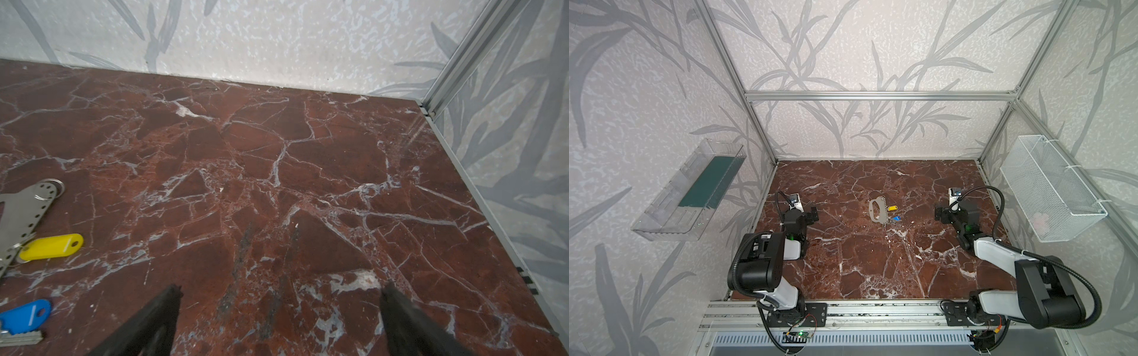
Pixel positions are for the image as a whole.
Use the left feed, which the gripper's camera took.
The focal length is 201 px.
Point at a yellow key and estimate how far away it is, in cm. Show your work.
Pixel: (52, 246)
Edges: (47, 237), (50, 258)
Apparent size = √((50 − 47)² + (258 − 237)²) = 21 px
Physical size ≈ 2.1 cm
Distance = focal length × physical size / apparent size = 201 × 2.1 / 21 = 20.1 cm
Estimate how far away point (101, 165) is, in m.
0.261
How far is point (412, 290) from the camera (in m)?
0.202
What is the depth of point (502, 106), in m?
0.319
